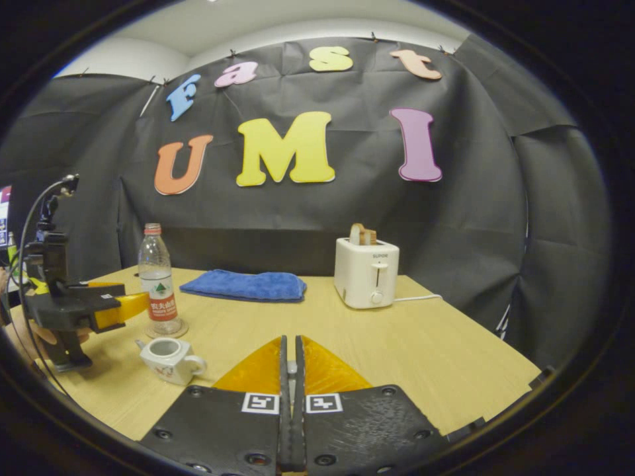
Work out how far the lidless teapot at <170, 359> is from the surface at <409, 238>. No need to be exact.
68 cm.
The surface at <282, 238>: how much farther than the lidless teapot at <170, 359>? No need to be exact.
53 cm.
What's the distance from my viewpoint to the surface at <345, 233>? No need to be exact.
66 cm.
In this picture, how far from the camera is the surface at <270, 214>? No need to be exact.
69 cm.
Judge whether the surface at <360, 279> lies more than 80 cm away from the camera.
No.
